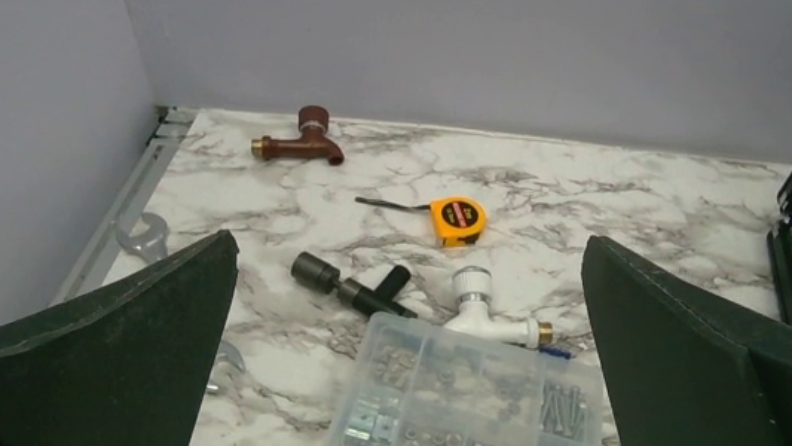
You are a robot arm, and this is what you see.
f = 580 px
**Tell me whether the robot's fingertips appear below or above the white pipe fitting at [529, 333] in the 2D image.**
The robot's fingertips appear above the white pipe fitting at [529, 333] in the 2D image.

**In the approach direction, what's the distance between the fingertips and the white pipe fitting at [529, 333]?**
14.8cm.

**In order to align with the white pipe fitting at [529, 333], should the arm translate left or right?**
Easy: right.

